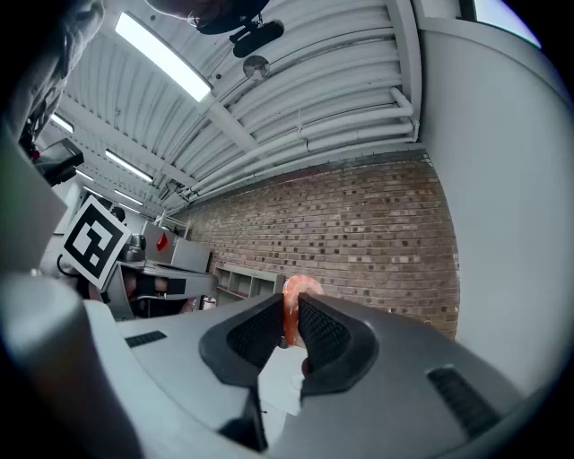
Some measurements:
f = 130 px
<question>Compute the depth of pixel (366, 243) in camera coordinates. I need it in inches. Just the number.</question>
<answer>37</answer>
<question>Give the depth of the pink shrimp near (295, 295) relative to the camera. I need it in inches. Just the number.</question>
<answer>4</answer>
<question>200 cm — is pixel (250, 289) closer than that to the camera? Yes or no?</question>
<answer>Yes</answer>
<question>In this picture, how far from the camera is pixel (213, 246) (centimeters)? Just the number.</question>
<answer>180</answer>
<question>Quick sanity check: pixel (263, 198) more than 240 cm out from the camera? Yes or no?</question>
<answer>No</answer>
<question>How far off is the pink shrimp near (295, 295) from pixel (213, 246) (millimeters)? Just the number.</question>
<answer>2043</answer>
